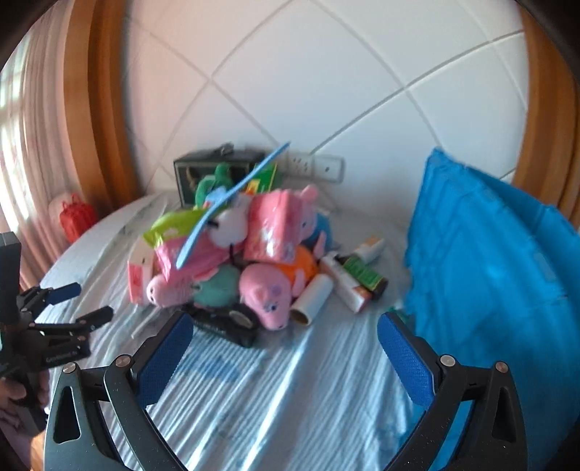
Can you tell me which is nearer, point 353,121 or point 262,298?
point 262,298

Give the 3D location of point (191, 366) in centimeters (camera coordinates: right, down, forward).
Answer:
(-15.4, 19.4, 30.4)

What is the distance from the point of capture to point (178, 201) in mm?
734

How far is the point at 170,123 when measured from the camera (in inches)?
25.21

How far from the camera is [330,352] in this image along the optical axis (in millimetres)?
336

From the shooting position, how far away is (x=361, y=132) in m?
0.543

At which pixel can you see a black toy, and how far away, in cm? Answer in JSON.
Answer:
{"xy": [228, 322], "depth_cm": 34.8}

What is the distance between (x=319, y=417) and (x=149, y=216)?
0.744 m

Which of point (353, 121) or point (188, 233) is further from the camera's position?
point (353, 121)

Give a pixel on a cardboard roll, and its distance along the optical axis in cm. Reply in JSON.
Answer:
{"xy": [314, 299], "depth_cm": 38.2}

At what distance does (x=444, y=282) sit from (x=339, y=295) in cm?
23.5

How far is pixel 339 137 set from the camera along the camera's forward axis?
57.1 centimetres

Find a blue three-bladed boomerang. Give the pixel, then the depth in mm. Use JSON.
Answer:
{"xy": [232, 192], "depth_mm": 354}

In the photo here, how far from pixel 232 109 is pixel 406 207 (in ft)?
2.066

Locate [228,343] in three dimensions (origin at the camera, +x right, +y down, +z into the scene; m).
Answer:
(-0.096, 0.162, 0.344)

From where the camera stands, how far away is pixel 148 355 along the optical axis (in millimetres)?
66

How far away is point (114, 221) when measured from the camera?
0.638m

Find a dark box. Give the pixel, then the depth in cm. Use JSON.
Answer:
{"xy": [189, 178], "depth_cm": 60.5}

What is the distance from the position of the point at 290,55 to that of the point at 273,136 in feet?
0.859

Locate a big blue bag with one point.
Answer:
(489, 272)

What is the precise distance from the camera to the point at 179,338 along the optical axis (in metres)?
0.089

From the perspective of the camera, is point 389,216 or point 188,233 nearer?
point 188,233
